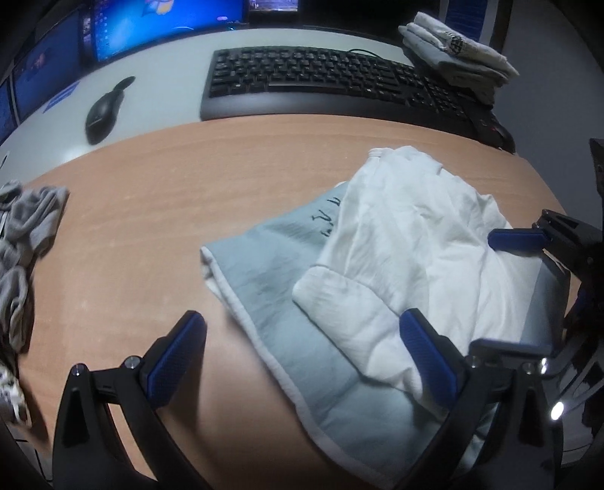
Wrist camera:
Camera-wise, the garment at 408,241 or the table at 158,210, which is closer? The garment sits closer.
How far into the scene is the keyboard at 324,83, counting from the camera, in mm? It's 253 mm away.
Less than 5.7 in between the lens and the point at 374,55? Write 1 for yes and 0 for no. 0
